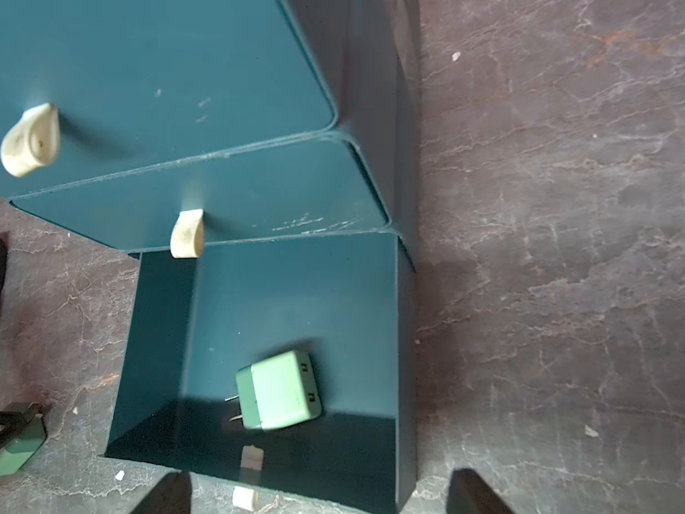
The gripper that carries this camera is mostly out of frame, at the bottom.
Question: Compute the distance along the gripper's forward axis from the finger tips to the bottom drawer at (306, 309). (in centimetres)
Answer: 17.3 centimetres

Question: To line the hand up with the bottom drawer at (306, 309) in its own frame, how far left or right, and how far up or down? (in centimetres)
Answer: 0.7 centimetres to the left, 5.3 centimetres down

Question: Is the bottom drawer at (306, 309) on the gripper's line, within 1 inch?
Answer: No

